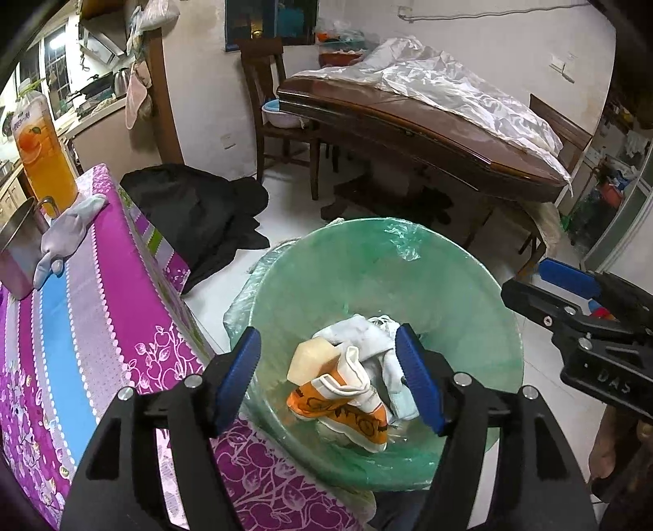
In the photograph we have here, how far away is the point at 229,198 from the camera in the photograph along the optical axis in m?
1.245

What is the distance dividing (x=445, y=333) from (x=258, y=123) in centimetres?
142.1

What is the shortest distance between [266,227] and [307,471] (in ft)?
4.213

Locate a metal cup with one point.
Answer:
[21, 248]

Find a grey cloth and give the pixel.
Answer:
(69, 232)

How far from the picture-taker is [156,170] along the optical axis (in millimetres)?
1108

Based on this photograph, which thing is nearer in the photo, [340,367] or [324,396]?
[324,396]

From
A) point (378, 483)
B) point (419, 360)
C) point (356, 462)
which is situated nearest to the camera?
point (419, 360)

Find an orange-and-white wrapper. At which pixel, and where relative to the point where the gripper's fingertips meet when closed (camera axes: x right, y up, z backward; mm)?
[347, 413], offset (20, -117, -105)

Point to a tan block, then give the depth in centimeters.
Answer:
(310,360), 23.4 centimeters

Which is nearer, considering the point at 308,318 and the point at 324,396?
the point at 324,396

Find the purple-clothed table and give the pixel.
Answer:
[102,294]

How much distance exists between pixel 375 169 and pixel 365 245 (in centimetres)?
103.1

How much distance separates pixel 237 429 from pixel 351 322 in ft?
0.540

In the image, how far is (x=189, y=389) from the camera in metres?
0.066

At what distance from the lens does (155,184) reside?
104.0 cm

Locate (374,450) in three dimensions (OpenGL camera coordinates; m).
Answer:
(0.049, -0.190, -0.212)

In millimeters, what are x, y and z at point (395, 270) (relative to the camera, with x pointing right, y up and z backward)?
(78, 0, -286)

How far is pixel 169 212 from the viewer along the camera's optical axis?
1004mm

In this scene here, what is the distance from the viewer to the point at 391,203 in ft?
3.699

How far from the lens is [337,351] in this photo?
247mm

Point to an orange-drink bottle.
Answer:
(47, 155)

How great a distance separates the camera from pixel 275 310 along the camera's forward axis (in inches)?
8.66
